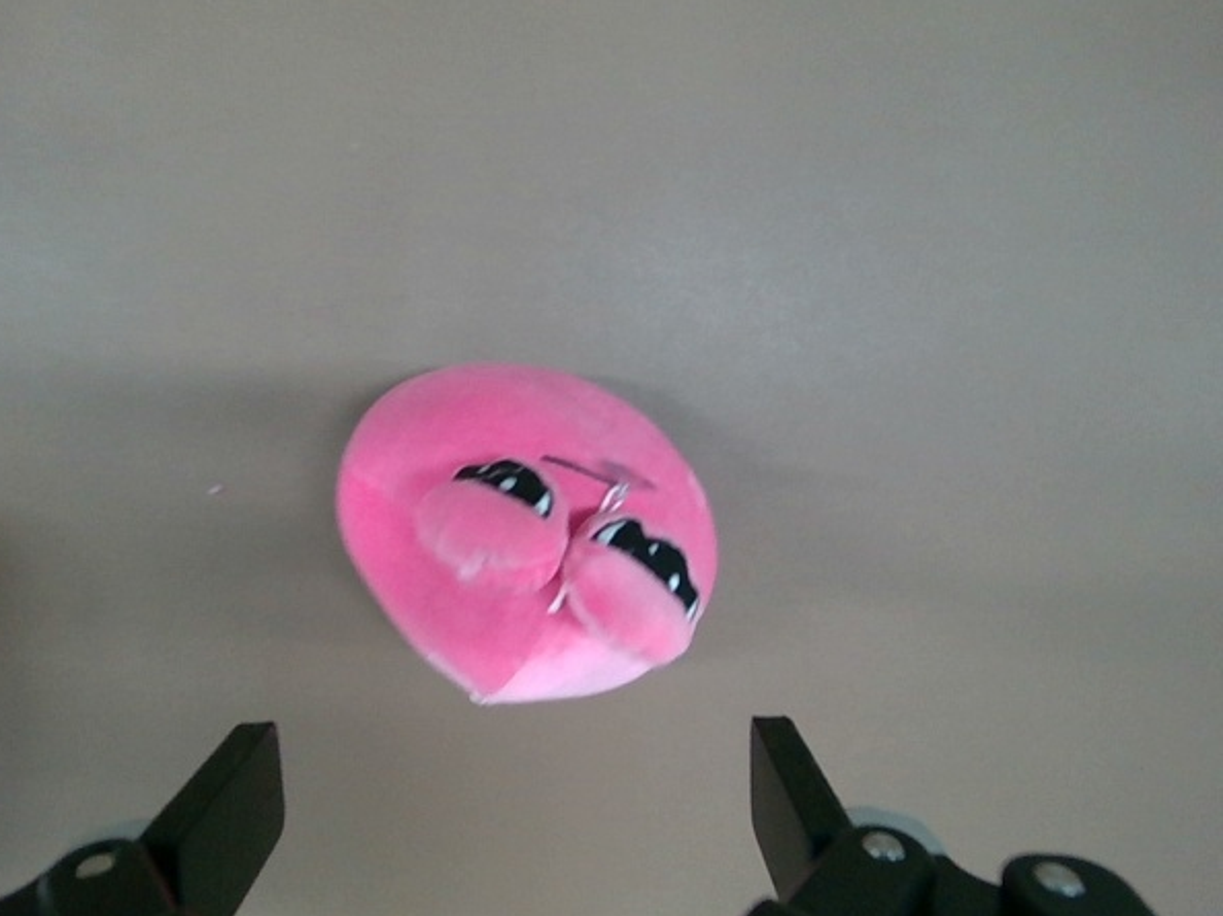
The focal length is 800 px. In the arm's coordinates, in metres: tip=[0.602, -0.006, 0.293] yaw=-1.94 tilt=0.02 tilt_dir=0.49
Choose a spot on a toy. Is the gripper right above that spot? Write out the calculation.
Toy: at (530, 532)
Where the gripper would land: (540, 578)
Error right in the picture ≈ -0.003 m
Error up in the picture ≈ 0.017 m
Picture right, in the arm's axes = (cos(yaw), sin(yaw)) = (cos(-1.94), sin(-1.94)) = (-0.361, -0.933)
Picture up, in the arm's axes = (-sin(yaw), cos(yaw)) = (0.933, -0.361)
Move = error right * picture right + error up * picture up = -0.003 * (-0.361, -0.933) + 0.017 * (0.933, -0.361) = (0.017, -0.003) m
Target = tip + move = (0.602, -0.006) + (0.017, -0.003) = (0.619, -0.009) m
Distance to move = sqrt(0.017^2 + (-0.003)^2) = 0.017 m
Lined up (within 0.02 m)? 0.017 < 0.02, so yes
